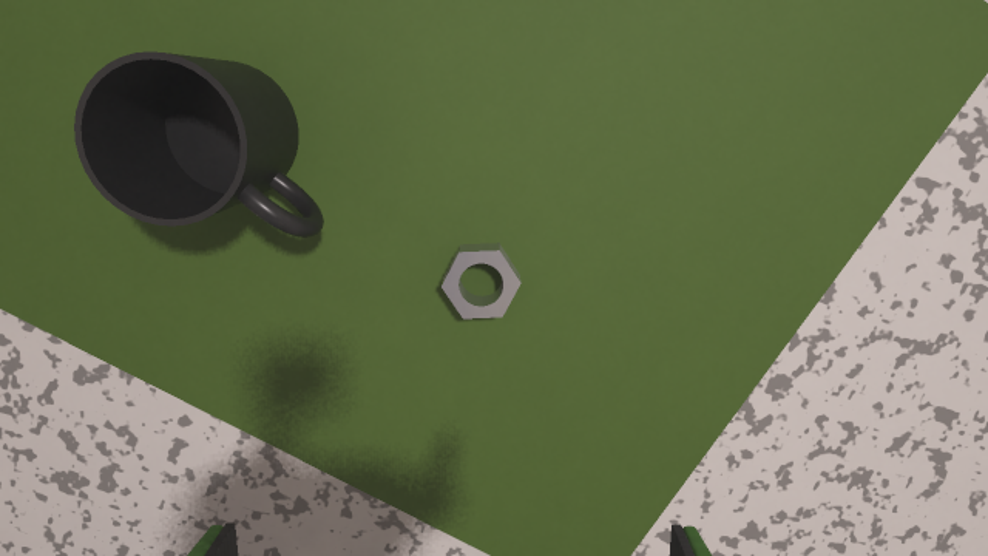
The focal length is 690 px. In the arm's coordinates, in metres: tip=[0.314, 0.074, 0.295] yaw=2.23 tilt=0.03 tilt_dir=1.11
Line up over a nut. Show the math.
Nut: pixel (474, 301)
Going straight down, the gripper lands at: (477, 259)
Error right in the picture ≈ -0.002 m
Error up in the picture ≈ -0.022 m
Picture right, in the arm's axes = (cos(yaw), sin(yaw)) = (cos(2.23), sin(2.23)) = (-0.612, 0.790)
Picture up, in the arm's axes = (-sin(yaw), cos(yaw)) = (-0.790, -0.612)
Move = error right × picture right + error up × picture up = -0.002 × (-0.612, 0.790) + (-0.022) × (-0.790, -0.612) = (0.019, 0.012) m
New position = tip + move = (0.314, 0.074) + (0.019, 0.012) = (0.333, 0.086) m
Distance to move = √(0.019² + 0.012²) = 0.022 m
Lined up to begin with (within 0.02 m)? 0.022 ≥ 0.02, so no
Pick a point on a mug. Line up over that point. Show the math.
Mug: pixel (190, 141)
Going straight down, the gripper lands at: (477, 259)
Error right in the picture ≈ -0.157 m
Error up in the picture ≈ 0.068 m
Picture right, in the arm's axes = (cos(yaw), sin(yaw)) = (cos(2.23), sin(2.23)) = (-0.612, 0.790)
Picture up, in the arm's axes = (-sin(yaw), cos(yaw)) = (-0.790, -0.612)
Move = error right × picture right + error up × picture up = -0.157 × (-0.612, 0.790) + 0.068 × (-0.790, -0.612) = (0.042, -0.166) m
New position = tip + move = (0.314, 0.074) + (0.042, -0.166) = (0.356, -0.092) m
Distance to move = √(0.042² + (-0.166)²) = 0.171 m
Lined up to begin with (within 0.02 m)? 0.171 ≥ 0.02, so no
